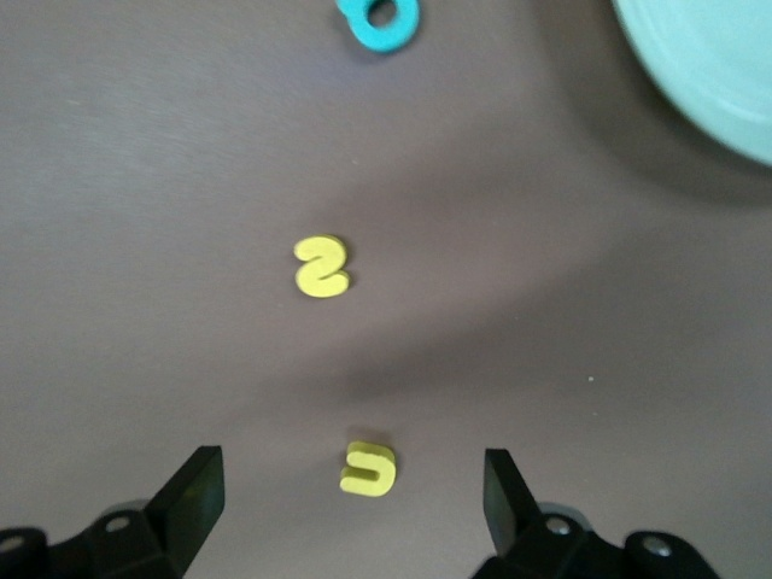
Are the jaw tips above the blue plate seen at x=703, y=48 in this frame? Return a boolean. false
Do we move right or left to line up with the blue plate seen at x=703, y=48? right
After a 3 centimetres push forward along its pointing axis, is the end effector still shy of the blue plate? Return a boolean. false
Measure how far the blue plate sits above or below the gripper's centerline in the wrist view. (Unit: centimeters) 14.5 centimetres up
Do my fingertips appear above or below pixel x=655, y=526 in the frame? above
